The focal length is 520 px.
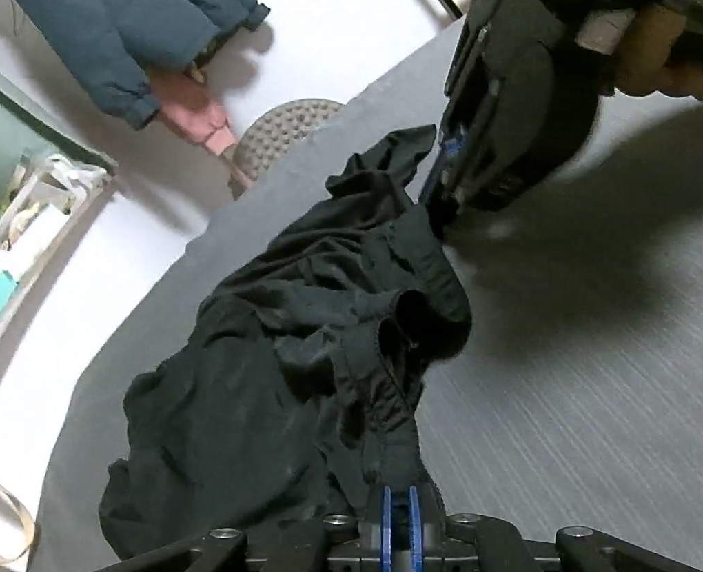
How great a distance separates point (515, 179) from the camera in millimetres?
142

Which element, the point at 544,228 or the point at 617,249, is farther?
the point at 544,228

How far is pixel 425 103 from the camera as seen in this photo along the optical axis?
42.6 centimetres

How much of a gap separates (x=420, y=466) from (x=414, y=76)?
0.42 meters

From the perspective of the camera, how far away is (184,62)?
109.2cm

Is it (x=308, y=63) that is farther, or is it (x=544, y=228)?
(x=308, y=63)

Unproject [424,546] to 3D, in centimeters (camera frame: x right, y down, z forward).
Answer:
(1.4, 5.3, 9.7)

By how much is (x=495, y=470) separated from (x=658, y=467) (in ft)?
0.19

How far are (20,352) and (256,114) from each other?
43.47 inches

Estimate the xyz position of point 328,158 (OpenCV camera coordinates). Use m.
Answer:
(-0.023, -0.121, 0.484)

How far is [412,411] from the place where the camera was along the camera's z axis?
0.20 metres

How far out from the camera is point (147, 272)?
3.681 ft

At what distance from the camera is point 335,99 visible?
159.3cm

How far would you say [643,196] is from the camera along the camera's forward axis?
7.90 inches

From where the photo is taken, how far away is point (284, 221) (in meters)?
0.45

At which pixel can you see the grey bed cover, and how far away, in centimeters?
(675, 376), 14.4 centimeters

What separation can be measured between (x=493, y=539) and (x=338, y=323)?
16.3cm

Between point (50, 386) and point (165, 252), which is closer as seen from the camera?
point (50, 386)
